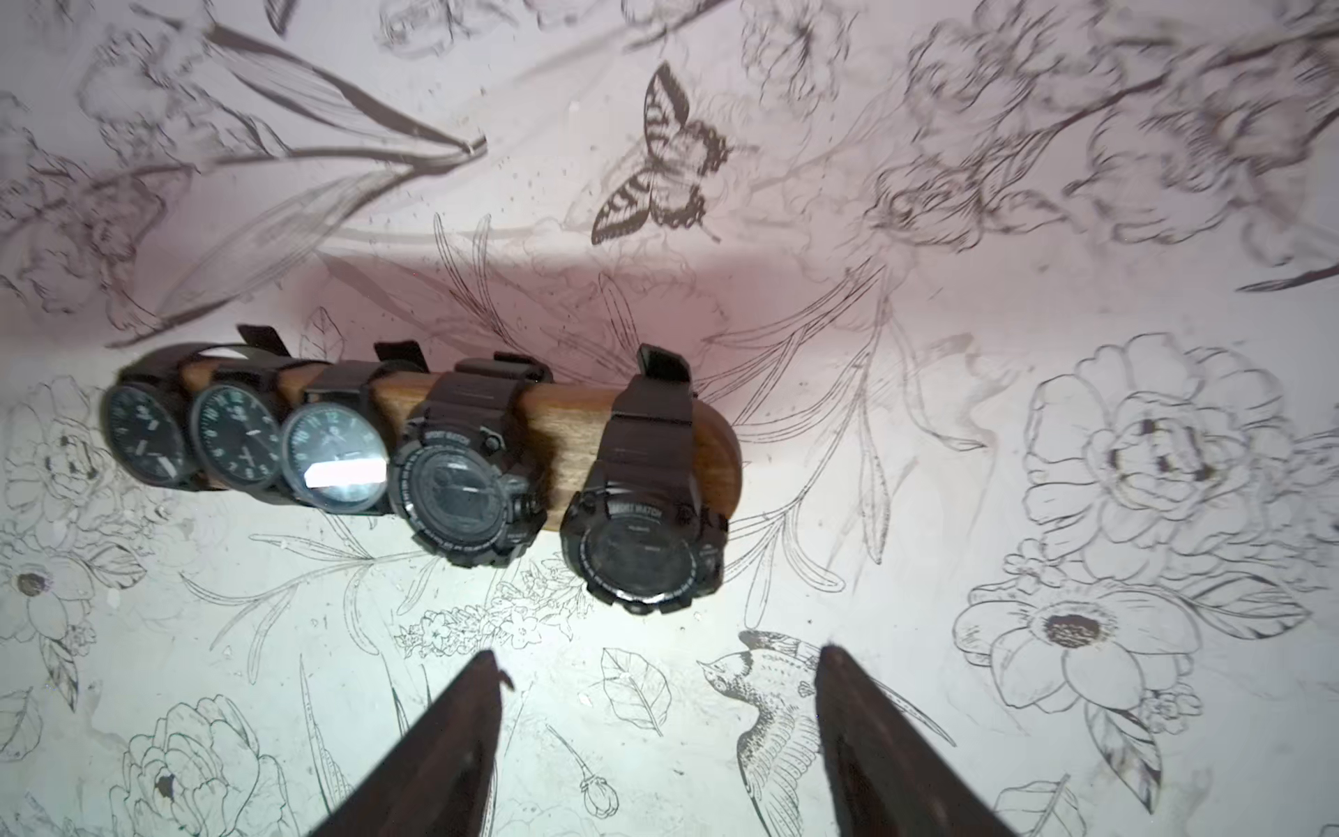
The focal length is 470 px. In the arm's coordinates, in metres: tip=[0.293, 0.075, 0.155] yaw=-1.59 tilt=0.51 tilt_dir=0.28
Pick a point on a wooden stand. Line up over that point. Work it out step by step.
Wooden stand: at (565, 413)
Going straight down, the gripper lands at: (688, 585)
Error right in the image ≈ -0.044 m
Error up in the image ≈ 0.051 m
Image right, in the arm's axes = (cos(yaw), sin(yaw)) = (cos(-1.59), sin(-1.59)) = (-0.019, -1.000)
Image up, in the arm's axes = (-sin(yaw), cos(yaw)) = (1.000, -0.019)
Move = error right × image right + error up × image up = -0.044 × (-0.019, -1.000) + 0.051 × (1.000, -0.019) = (0.052, 0.043) m
Goal = tip + move = (0.293, 0.075) + (0.052, 0.043) = (0.345, 0.118) m
Distance to move = √(0.052² + 0.043²) = 0.067 m
Lined up already (within 0.02 m)? 0.067 ≥ 0.02, so no
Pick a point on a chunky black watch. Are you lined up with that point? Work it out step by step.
Chunky black watch: at (337, 437)
Going straight down, the gripper lands at: (688, 585)
Error right in the image ≈ -0.127 m
Error up in the image ≈ 0.043 m
Image right, in the arm's axes = (cos(yaw), sin(yaw)) = (cos(-1.59), sin(-1.59)) = (-0.019, -1.000)
Image up, in the arm's axes = (-sin(yaw), cos(yaw)) = (1.000, -0.019)
Move = error right × image right + error up × image up = -0.127 × (-0.019, -1.000) + 0.043 × (1.000, -0.019) = (0.045, 0.126) m
Goal = tip + move = (0.293, 0.075) + (0.045, 0.126) = (0.338, 0.201) m
Distance to move = √(0.045² + 0.126²) = 0.134 m
Lined up (within 0.02 m)? 0.134 ≥ 0.02, so no
